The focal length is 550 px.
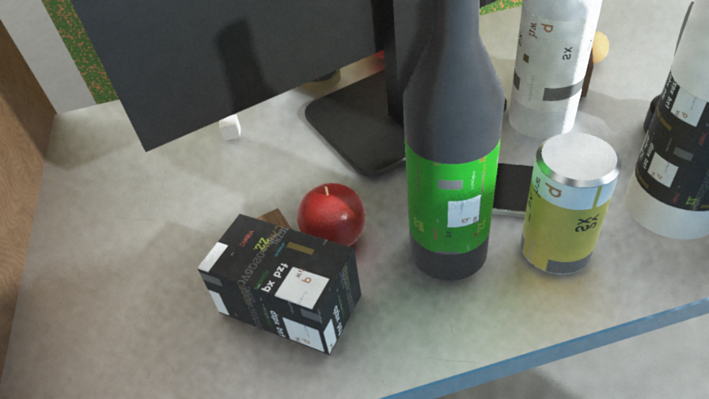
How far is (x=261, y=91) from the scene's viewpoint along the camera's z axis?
57.5cm

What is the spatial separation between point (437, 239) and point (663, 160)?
0.699 feet

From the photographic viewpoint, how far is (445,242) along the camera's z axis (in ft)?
1.597

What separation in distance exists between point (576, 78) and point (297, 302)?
387 millimetres

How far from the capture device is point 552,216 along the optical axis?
1.532ft

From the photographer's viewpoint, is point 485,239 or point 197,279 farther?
point 197,279

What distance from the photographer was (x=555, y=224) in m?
0.471

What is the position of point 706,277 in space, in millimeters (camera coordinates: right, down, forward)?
(318, 70, 501)

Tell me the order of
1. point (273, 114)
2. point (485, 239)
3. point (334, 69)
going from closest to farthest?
point (485, 239) → point (334, 69) → point (273, 114)

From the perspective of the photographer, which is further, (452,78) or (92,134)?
(92,134)

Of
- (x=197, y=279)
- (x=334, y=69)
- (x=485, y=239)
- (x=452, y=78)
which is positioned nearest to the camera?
(x=452, y=78)

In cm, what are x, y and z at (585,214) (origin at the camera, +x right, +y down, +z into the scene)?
(18.9, 1.3, 45.5)

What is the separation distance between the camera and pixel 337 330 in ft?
1.597

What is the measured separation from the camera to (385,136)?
667 mm

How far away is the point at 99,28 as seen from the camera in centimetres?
45.5

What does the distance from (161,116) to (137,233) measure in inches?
5.96

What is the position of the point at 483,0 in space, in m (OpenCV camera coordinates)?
(0.156, -0.240, 0.670)

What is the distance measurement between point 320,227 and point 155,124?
18.7 centimetres

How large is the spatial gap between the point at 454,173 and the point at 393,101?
0.854ft

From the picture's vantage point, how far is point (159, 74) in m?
0.506

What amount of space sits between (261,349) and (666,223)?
15.60 inches

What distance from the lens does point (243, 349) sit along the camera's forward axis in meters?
0.498

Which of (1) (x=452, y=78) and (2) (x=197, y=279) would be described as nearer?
(1) (x=452, y=78)
